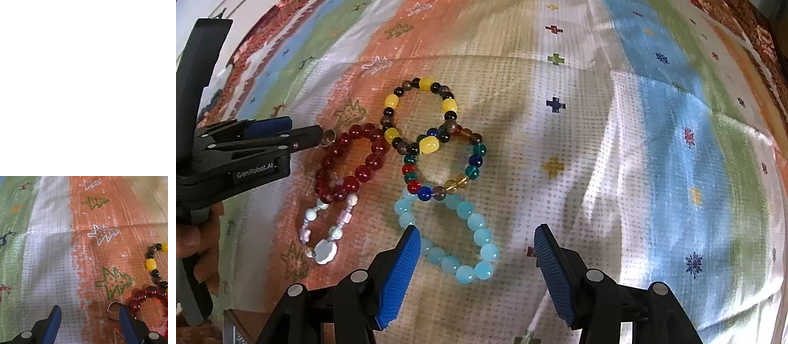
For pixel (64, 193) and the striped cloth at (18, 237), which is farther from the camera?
Pixel (64, 193)
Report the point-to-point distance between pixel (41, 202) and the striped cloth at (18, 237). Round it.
Approximately 3 in
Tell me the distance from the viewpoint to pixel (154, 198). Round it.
Approximately 8 in
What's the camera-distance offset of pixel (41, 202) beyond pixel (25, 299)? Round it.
Approximately 3 in
